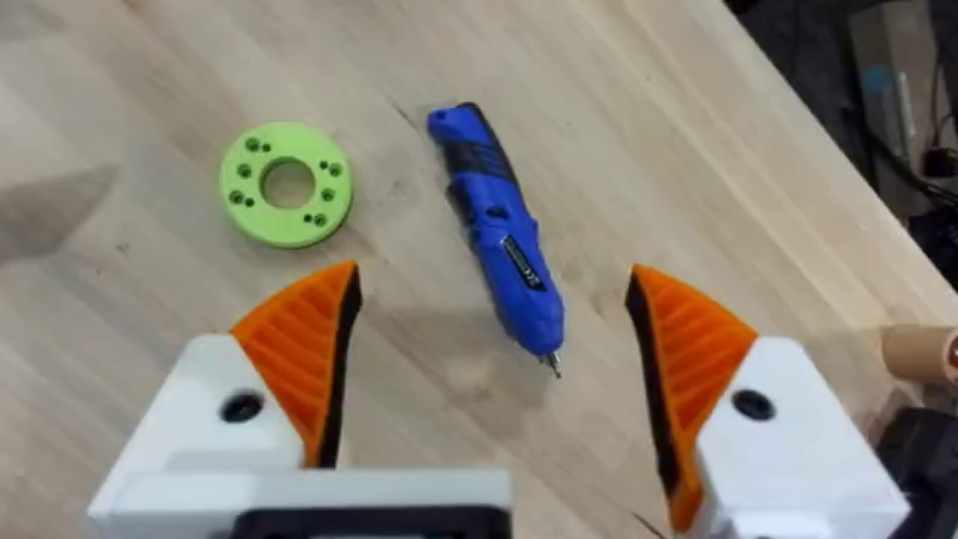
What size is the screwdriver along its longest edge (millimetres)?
~229 millimeters

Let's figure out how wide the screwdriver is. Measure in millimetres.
~48 millimeters

